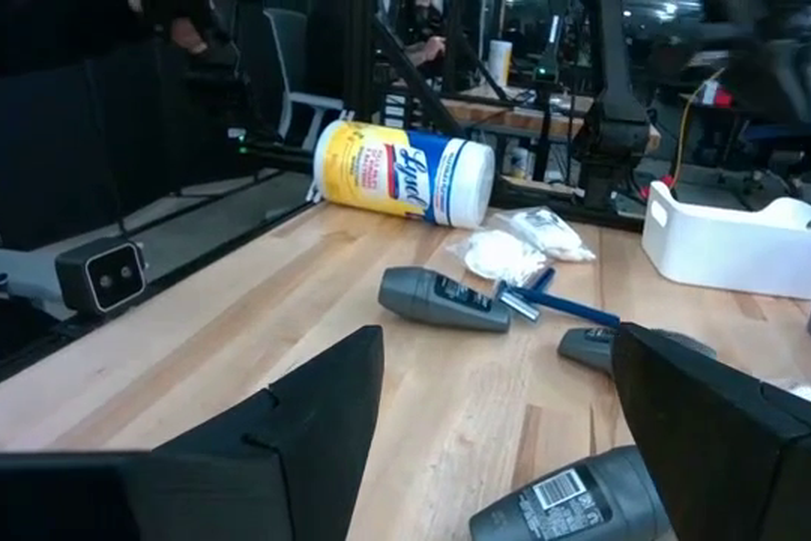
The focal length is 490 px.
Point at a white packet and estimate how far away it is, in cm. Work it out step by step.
Location: (535, 224)
Edges: (512, 212), (595, 257)
Apparent span = sqrt((595 - 512)^2 + (257 - 212)^2) = 94 px
True span: about 10.9 cm
Distance = focal length * true span / apparent span = 490 * 10.9 / 94 = 56.8 cm
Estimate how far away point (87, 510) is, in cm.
3.4
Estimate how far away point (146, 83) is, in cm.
260.5
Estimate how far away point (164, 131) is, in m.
2.79
